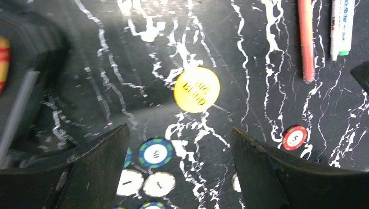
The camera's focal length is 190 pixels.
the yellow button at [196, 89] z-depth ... 207 millimeters.
